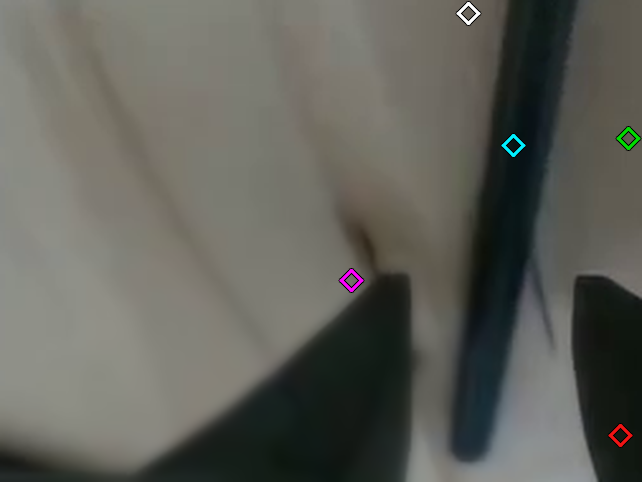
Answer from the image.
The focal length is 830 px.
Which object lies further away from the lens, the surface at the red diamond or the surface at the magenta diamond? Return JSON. {"estimate": "surface at the magenta diamond"}
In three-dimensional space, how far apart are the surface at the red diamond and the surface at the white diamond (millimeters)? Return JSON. {"estimate_mm": 51}
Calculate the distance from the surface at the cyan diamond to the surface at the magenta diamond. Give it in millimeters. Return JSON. {"estimate_mm": 29}
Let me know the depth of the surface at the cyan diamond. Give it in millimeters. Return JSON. {"estimate_mm": 100}
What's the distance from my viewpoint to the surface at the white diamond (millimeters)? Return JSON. {"estimate_mm": 95}
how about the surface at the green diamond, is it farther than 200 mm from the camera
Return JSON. {"estimate": false}
